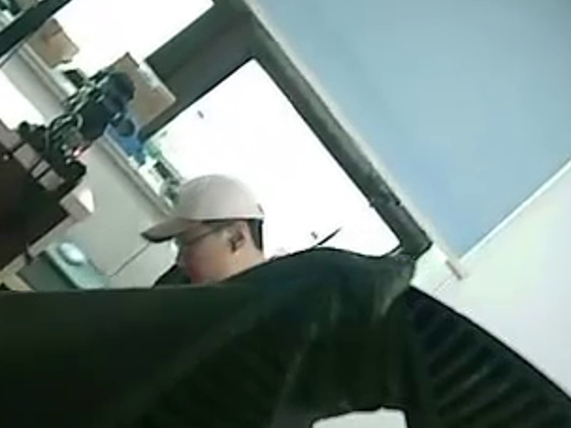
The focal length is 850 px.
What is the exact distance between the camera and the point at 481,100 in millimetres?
2536

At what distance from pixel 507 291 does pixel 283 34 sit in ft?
3.683

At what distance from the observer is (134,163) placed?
256.6 centimetres

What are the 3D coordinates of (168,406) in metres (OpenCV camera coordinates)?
(-0.013, 0.022, 0.103)

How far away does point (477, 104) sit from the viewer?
2.540 m

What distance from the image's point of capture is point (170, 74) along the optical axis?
2613 mm

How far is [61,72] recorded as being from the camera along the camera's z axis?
2.479 metres

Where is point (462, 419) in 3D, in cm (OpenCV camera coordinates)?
(2.1, 2.4, 9.9)

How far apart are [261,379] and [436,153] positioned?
8.228ft

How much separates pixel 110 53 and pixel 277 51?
1.608ft

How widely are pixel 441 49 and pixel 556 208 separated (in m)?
0.681

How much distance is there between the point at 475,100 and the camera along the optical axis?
253.5 cm

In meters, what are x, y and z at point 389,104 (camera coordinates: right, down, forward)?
(0.306, -0.326, 2.508)

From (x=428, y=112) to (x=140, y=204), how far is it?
0.899 meters

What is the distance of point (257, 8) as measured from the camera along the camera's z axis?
2.389 m

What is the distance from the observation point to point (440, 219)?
262.8cm

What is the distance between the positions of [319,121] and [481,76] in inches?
20.60

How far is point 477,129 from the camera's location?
2.560 m
